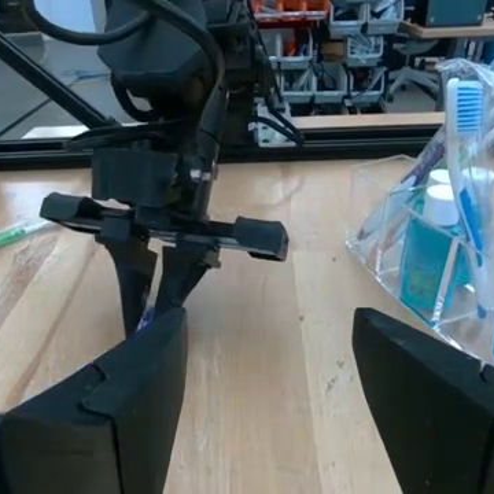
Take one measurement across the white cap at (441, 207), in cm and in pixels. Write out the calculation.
Actual size: about 2.8 cm
Edges: (441, 184), (441, 225)
Apparent size = 225 - 184 = 41 px
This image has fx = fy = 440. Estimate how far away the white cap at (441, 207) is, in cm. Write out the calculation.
Depth = focal length * actual size / apparent size = 440 * 2.8 / 41 = 30.0 cm
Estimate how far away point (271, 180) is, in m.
0.546
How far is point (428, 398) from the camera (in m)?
0.073
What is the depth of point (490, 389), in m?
0.066
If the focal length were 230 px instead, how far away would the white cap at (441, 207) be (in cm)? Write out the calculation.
Depth = focal length * actual size / apparent size = 230 * 2.8 / 41 = 15.7 cm
